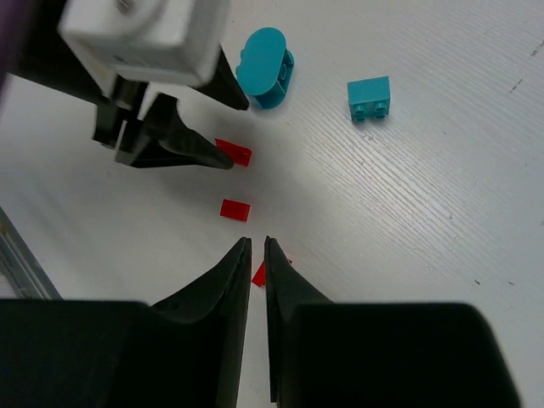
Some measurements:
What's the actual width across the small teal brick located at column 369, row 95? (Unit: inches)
~1.2in
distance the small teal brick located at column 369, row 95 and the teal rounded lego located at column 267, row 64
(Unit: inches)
~3.6in
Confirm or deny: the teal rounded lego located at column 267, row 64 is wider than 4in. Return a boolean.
False
